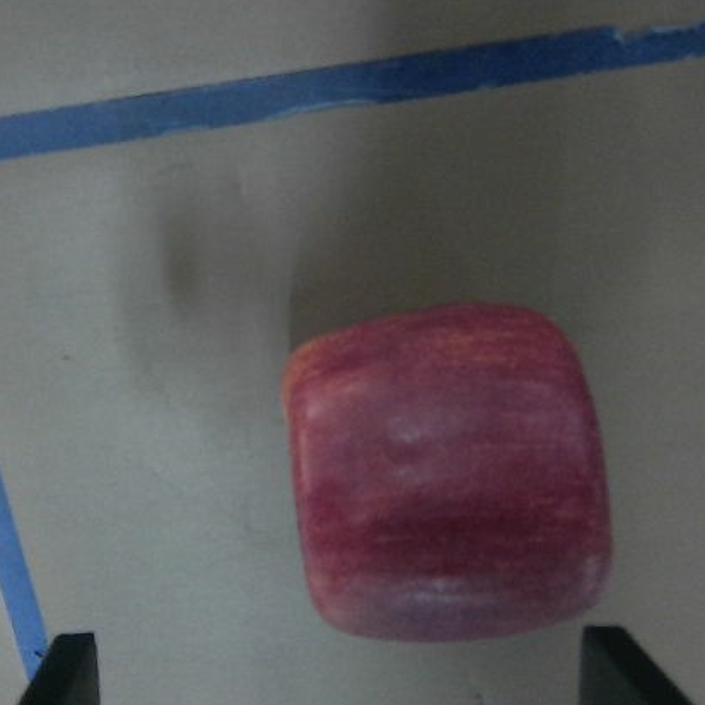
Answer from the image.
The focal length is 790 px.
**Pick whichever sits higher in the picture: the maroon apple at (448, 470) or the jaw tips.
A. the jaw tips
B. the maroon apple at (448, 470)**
B

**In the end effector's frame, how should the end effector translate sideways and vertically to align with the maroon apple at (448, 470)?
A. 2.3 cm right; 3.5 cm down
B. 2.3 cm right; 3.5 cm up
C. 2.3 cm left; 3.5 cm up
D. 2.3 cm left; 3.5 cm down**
B

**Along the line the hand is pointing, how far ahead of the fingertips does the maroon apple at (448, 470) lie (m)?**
0.006 m

